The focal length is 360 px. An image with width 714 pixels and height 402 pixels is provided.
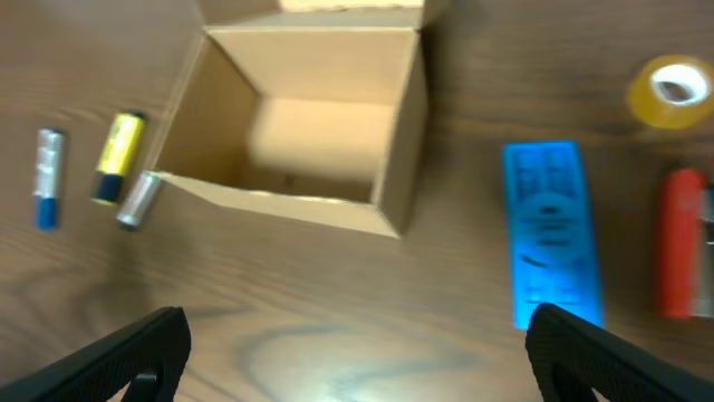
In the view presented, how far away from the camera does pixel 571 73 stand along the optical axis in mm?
321

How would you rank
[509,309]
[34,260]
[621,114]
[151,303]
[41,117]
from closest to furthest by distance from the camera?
[509,309]
[621,114]
[151,303]
[34,260]
[41,117]

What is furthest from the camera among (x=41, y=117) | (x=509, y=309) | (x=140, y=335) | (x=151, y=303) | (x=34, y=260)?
(x=41, y=117)

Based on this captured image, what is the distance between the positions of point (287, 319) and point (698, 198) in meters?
0.32

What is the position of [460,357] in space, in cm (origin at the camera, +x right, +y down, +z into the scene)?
(8.2, 12.1, 27.6)

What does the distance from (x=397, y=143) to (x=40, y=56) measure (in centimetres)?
62.0

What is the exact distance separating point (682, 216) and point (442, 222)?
0.16 m

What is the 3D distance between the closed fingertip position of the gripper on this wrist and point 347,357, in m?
0.22

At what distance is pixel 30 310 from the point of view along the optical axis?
0.40 meters

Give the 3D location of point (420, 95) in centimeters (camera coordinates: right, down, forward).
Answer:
(5.5, -8.6, 30.0)

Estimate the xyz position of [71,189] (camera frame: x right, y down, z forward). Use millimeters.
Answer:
(-348, -12, 443)

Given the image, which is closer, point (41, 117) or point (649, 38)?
point (649, 38)

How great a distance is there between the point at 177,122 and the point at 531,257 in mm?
296

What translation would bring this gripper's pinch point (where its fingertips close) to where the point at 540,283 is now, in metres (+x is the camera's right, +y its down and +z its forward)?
(0.134, 0.025, 0.164)

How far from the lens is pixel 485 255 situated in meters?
0.29

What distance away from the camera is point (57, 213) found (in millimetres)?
437

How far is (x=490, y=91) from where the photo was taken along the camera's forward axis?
1.104 feet

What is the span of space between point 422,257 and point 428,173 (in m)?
0.08

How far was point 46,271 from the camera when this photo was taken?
0.41 m

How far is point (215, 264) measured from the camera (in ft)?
1.17

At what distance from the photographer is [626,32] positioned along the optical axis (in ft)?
1.05

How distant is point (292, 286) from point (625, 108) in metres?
0.32

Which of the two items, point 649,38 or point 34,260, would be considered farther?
point 34,260

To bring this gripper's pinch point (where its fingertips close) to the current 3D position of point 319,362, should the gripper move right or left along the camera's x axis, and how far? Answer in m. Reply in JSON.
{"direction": "left", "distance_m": 0.028}

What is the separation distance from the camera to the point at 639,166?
0.28 metres

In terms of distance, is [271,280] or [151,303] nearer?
[271,280]

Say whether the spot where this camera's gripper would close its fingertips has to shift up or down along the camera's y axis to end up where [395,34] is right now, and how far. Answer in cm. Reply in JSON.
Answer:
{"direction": "up", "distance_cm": 15.6}
